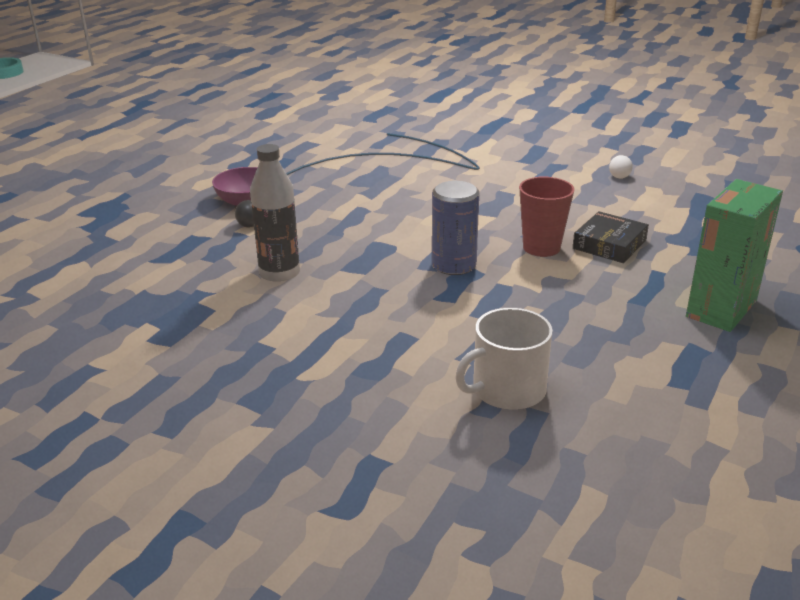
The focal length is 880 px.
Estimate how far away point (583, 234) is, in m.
1.310
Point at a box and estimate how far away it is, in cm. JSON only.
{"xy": [733, 253], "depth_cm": 108.6}
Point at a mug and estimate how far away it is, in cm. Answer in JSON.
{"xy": [509, 367], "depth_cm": 97.6}
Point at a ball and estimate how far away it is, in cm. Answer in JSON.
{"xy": [244, 213], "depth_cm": 137.5}
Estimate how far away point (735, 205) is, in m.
1.078
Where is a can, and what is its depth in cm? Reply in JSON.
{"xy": [455, 227], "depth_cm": 122.2}
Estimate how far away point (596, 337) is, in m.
1.129
